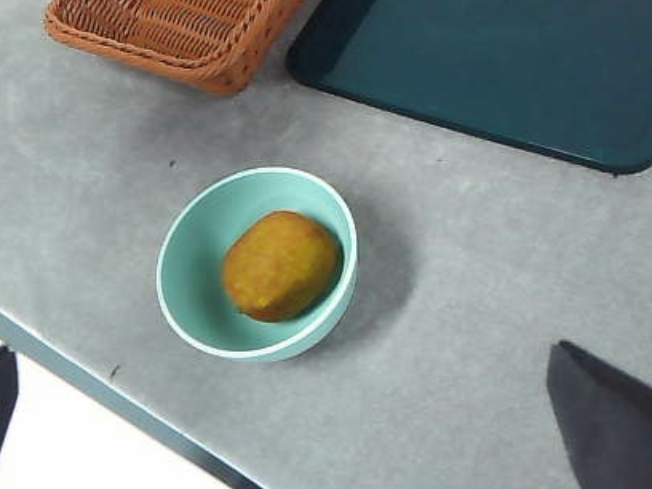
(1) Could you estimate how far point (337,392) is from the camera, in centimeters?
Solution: Point (337,392) lies at roughly 42.0 centimeters from the camera.
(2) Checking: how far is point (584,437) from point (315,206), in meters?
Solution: The distance of point (584,437) from point (315,206) is about 0.332 meters.
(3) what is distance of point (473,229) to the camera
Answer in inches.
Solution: The distance from the camera to point (473,229) is 17.4 inches.
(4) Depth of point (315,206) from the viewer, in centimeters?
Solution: Looking through the camera, point (315,206) is about 43.9 centimeters away.
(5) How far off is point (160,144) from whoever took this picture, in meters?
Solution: In camera coordinates, point (160,144) has a depth of 0.540 meters.
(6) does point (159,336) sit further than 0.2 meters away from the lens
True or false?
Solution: True
